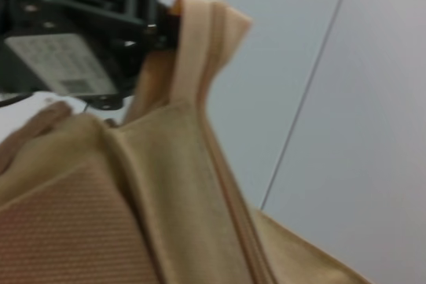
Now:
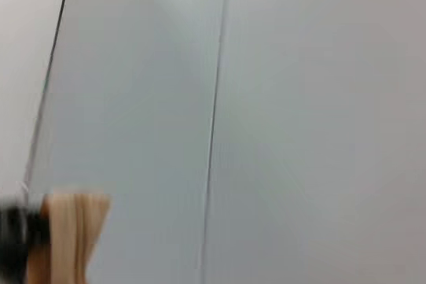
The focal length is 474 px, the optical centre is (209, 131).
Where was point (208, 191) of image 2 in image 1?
[315, 84]
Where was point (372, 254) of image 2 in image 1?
out of view
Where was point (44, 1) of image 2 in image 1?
out of view
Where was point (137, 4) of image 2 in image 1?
out of view
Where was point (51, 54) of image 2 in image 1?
out of view
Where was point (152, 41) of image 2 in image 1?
out of view
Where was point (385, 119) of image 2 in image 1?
out of view
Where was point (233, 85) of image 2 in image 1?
out of view
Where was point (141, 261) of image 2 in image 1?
[224, 137]
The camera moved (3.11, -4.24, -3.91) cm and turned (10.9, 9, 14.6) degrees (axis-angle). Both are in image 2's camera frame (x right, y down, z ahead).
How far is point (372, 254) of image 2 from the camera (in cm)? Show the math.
Same point in image 1: out of view, so can't triangulate
Depth ≈ 45.7 cm
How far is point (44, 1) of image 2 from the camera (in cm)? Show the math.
Same point in image 1: out of view, so can't triangulate
Depth ≈ 88.4 cm
